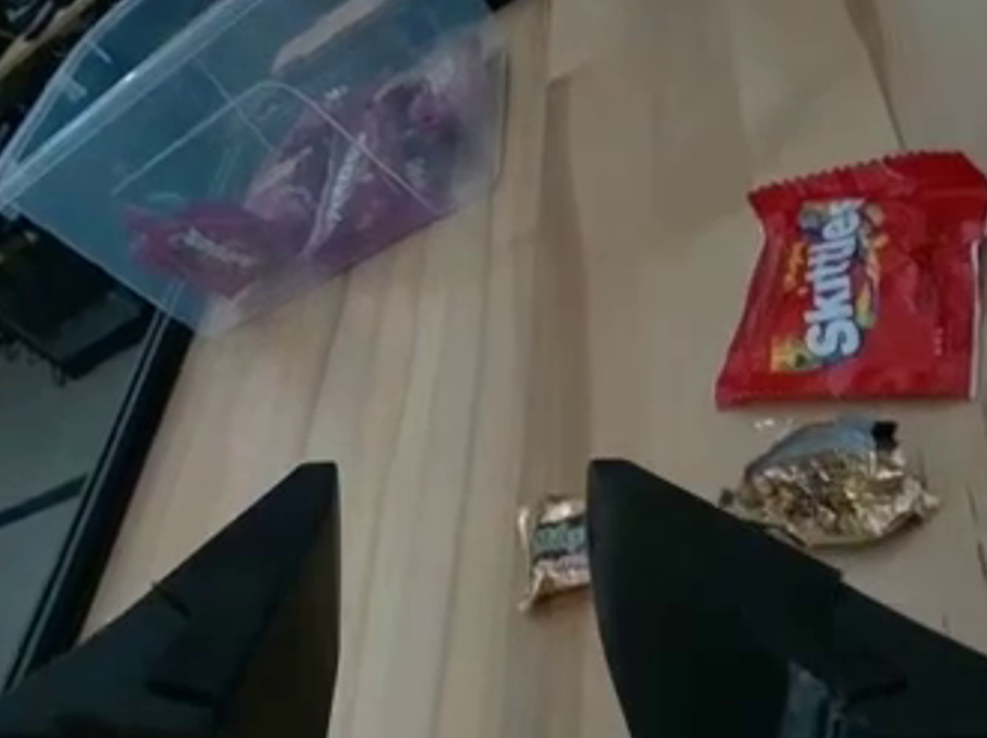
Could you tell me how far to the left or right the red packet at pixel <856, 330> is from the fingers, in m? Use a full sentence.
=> The left-right offset of the red packet at pixel <856, 330> with respect to the end effector is 0.125 meters right.
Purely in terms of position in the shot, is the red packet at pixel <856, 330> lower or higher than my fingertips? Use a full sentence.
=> In the shot, the red packet at pixel <856, 330> appears higher than the fingertips.
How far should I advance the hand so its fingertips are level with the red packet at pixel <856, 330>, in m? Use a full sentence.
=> In the pointing direction, the distance still to close between the jaws and the red packet at pixel <856, 330> is 0.152 meters.
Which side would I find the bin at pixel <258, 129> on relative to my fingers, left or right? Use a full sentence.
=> For alignment with the bin at pixel <258, 129>, the direction of travel is left.
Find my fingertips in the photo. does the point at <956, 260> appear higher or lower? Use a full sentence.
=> In the photo, the point at <956, 260> appears higher than the fingertips.
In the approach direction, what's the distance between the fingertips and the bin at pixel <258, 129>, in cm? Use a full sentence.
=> Depth-wise, along the approach, the bin at pixel <258, 129> lies in front of the fingers by 35.9 centimeters.
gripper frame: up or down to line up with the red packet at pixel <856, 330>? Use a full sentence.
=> In gripper coordinates, pointing straight at the red packet at pixel <856, 330> requires the gripper to move down.
